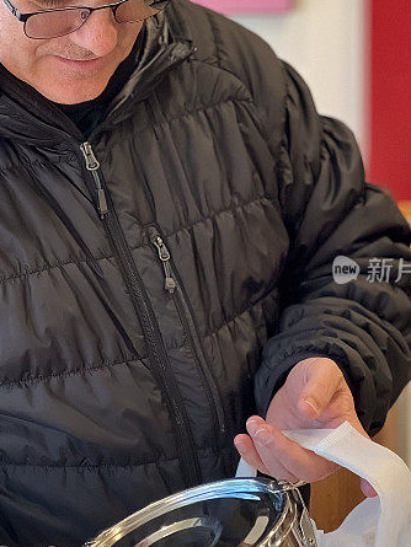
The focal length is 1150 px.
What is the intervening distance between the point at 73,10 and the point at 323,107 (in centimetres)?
157

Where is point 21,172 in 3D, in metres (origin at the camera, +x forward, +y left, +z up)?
(1.08, 0.17, 0.10)

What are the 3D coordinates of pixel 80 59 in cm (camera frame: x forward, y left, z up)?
(102, 11, 19)

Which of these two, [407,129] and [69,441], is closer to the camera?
[69,441]

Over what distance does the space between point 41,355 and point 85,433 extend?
85mm

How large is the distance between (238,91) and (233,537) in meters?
0.53

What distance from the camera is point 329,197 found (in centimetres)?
126

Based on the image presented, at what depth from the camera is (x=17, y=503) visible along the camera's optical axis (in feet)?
3.62

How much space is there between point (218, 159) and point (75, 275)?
0.21m

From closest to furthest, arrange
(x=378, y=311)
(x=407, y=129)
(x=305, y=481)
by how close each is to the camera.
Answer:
1. (x=305, y=481)
2. (x=378, y=311)
3. (x=407, y=129)

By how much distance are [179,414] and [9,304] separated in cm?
20

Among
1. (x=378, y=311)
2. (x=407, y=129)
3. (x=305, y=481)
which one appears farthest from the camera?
(x=407, y=129)

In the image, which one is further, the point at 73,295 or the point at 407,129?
the point at 407,129

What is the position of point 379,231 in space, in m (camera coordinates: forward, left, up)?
(1.30, -0.20, 0.05)

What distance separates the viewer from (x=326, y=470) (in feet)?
3.47

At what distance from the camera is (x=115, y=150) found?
1.12m

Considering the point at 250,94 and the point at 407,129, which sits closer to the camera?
the point at 250,94

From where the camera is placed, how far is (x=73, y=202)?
1093 mm

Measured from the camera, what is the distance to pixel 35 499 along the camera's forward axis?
1.11 metres

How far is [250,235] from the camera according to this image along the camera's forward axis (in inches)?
46.8

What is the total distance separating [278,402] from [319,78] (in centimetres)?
151

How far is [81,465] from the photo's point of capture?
1107mm

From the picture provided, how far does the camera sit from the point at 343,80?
249cm
